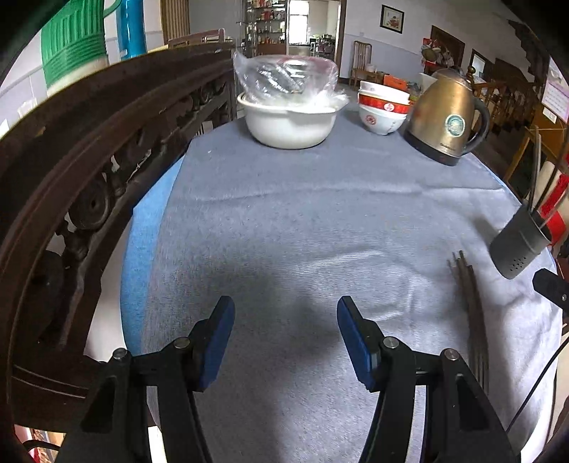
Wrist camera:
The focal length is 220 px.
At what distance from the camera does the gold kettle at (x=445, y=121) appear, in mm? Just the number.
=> 296
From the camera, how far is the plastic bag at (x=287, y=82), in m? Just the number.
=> 0.240
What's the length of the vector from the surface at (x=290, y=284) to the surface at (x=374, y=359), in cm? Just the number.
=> 13.1
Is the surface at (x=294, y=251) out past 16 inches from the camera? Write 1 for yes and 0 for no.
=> 0
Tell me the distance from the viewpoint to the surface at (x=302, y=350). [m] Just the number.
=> 0.159
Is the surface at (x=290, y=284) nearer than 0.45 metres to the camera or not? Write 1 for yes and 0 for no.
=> 1
